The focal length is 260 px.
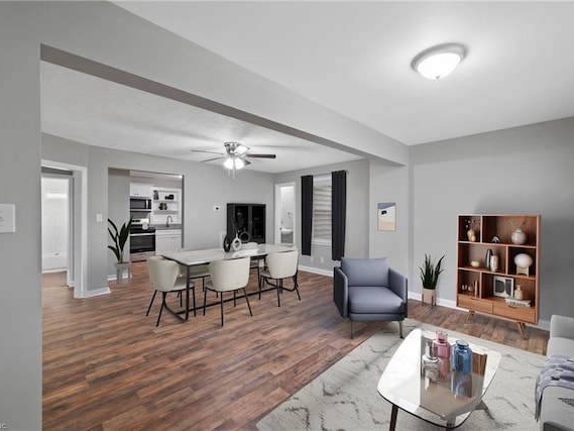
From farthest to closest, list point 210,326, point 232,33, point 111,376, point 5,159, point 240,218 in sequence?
point 240,218 → point 210,326 → point 111,376 → point 232,33 → point 5,159

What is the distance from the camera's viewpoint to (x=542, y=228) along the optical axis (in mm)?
3132

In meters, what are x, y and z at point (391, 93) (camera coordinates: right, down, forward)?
(1.00, -1.16, 2.44)

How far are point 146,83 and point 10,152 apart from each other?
0.78 meters

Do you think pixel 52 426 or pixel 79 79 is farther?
pixel 79 79

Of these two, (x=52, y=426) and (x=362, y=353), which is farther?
(x=362, y=353)

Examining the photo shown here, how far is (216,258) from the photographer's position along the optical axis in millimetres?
3553

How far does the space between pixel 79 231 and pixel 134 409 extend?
364cm

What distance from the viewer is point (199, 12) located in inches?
58.7

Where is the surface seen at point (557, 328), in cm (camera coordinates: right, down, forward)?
(232, 97, 214)

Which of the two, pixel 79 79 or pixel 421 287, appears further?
pixel 421 287

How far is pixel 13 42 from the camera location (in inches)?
45.6

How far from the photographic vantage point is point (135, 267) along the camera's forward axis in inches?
255

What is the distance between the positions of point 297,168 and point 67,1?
5.22 meters

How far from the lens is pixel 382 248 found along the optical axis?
4.59m

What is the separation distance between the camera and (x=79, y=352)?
2655mm

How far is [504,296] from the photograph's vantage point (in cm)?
319

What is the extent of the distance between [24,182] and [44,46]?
65 centimetres

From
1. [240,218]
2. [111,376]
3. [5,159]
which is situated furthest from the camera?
[240,218]

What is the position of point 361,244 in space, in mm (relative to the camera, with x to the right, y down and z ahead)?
(1556, 607, 5322)

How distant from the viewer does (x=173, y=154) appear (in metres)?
5.17

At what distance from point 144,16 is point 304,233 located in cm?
518

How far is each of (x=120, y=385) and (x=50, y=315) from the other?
7.66 ft
